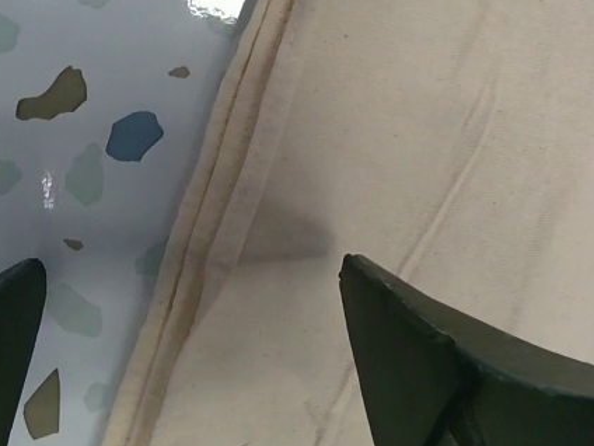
Where does the cloth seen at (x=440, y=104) sit laterally compared with the fingertips in m? Use a full sentence.
Answer: Lining my fingers up with the cloth takes a sideways move of 0.069m right.
Measured only along the gripper's pointing direction, how far away from the fingertips is the cloth in m? Use a full sentence.
Answer: The fingertips would come level with the cloth after a forward move of 0.034m.
